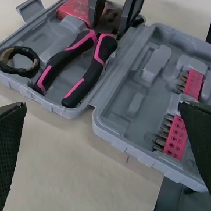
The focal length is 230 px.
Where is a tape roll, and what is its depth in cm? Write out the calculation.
Position in the image: (5, 61)
Edges: (0, 55), (38, 65)
Span in the image = √((38 - 0)² + (65 - 55)²) = 39 px
True span ≈ 4.3 cm
Distance = focal length · true span / span in the image = 230 · 4.3 / 39 = 25.4 cm
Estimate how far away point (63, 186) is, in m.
0.184
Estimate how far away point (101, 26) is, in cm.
28.6
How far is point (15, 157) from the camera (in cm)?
8.9
